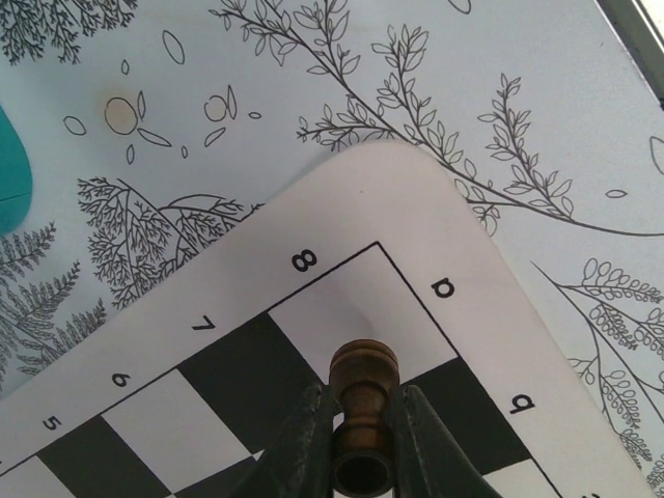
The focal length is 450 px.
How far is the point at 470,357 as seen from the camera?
0.114m

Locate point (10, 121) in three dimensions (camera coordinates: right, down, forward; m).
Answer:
(-0.085, -0.034, 0.121)

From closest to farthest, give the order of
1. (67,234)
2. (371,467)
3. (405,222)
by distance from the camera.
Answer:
(371,467)
(405,222)
(67,234)

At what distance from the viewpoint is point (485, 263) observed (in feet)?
0.343

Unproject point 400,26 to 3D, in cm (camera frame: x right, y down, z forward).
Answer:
(1.5, -4.7, 9.4)

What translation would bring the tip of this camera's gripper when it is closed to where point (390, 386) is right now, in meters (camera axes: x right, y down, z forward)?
(0.007, -0.004, 0.005)

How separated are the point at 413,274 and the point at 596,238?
0.139 ft

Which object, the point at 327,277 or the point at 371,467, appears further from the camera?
the point at 327,277

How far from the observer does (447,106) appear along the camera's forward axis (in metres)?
0.097

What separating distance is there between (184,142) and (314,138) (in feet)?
0.110

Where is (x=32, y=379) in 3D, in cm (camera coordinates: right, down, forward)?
(-9.8, 4.3, 15.1)

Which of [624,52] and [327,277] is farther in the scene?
[327,277]

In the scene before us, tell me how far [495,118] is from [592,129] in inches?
0.80

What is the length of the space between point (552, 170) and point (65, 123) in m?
0.120

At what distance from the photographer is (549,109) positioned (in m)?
0.092

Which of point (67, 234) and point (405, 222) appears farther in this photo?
point (67, 234)

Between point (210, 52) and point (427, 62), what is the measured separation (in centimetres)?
5.0

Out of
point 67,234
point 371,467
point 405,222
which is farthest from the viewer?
point 67,234

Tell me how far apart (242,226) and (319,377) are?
0.047 meters

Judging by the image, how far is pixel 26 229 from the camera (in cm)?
13.2

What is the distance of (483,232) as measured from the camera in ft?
0.337

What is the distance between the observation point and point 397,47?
0.312 feet

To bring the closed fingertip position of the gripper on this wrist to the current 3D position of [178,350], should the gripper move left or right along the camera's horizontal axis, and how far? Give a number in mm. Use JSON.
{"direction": "left", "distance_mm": 51}

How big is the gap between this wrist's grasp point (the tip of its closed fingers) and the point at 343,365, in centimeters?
1.2

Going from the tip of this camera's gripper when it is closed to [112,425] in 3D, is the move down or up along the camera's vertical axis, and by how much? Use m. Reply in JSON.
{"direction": "down", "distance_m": 0.024}

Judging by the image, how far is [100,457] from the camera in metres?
0.156

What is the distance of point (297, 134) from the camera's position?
0.106 meters
